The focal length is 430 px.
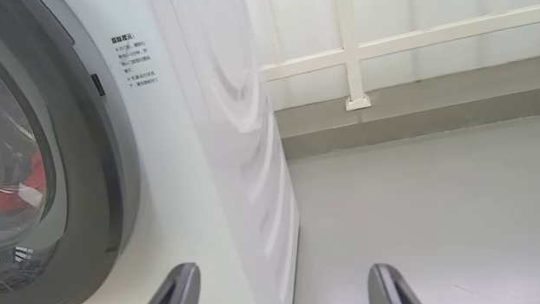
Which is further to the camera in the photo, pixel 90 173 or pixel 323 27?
pixel 323 27

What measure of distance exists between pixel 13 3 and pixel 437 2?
48.47 inches

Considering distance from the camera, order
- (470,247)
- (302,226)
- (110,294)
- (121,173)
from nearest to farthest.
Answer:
(121,173) → (110,294) → (470,247) → (302,226)

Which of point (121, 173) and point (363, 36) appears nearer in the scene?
point (121, 173)

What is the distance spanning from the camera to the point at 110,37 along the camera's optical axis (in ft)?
1.36

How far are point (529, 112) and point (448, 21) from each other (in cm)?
35.8

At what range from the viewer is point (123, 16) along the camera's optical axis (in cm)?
40.6

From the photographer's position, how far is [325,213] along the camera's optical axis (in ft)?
3.35

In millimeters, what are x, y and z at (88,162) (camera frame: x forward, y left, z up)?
(411, 173, -10)

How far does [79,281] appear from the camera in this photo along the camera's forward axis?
0.47 m

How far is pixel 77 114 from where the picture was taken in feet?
1.28

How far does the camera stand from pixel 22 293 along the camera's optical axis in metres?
0.50

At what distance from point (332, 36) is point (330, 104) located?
21.0cm

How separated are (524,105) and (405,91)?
35.0 centimetres

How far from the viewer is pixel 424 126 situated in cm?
126.5

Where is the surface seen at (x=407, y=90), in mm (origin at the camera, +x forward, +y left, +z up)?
(1438, -437, 192)

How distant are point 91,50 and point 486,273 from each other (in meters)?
0.68

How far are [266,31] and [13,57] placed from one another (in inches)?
42.68

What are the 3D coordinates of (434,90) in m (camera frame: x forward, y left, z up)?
(1.373, -0.500, 0.183)

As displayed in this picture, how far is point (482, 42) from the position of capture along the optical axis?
1.43 metres

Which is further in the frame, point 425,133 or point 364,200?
point 425,133

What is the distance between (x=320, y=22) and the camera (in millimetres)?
1389

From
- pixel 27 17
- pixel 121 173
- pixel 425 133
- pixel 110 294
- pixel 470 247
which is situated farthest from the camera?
pixel 425 133
